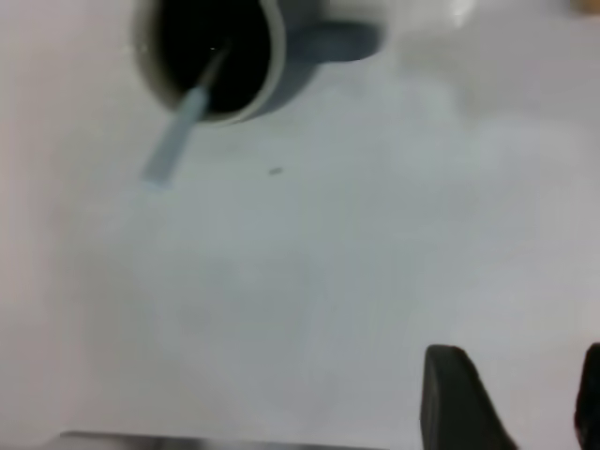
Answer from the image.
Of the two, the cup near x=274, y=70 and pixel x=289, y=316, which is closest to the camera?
Should be the cup near x=274, y=70.
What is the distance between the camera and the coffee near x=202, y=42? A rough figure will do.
Estimated at 35 cm.
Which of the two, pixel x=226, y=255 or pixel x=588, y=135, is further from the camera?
My answer is pixel x=226, y=255.
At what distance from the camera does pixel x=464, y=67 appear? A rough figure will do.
Roughly 35 cm.
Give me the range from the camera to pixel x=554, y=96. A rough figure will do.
Looks like 34 cm.
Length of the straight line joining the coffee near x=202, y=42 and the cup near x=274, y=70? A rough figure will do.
approx 8 cm
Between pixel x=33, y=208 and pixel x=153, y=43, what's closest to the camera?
That would be pixel x=153, y=43.
